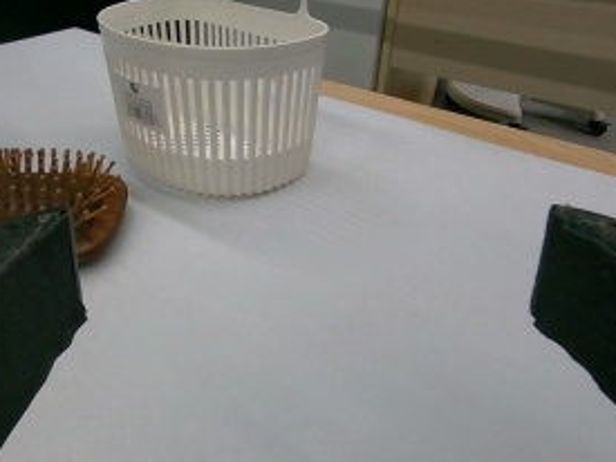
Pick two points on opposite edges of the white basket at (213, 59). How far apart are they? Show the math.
Real size ≈ 13.5 cm
Opposite edges: (113, 86), (324, 43)
Size in pixels = √((324 − 113)² + (86 − 43)²) = 215 px
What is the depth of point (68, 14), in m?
1.508
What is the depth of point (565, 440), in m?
0.180
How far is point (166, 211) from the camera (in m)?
0.303
